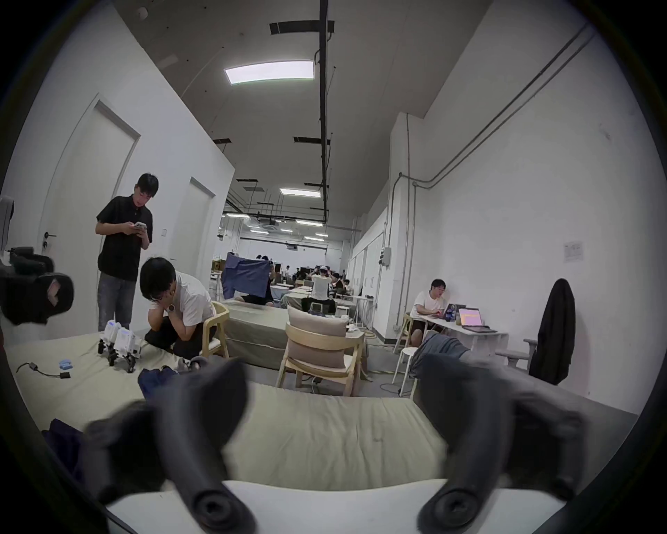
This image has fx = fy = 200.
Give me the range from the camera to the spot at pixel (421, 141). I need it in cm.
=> It's 372.5 centimeters away.
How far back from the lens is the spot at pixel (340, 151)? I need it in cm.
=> I'd say 586.3 centimeters.
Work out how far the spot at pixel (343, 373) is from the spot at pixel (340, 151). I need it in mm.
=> It's about 6524 millimeters.
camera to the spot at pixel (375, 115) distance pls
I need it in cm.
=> I'd estimate 407.3 centimeters.
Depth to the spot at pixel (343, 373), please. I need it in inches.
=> Somewhere near 48.5 inches.
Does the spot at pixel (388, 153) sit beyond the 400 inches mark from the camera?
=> no
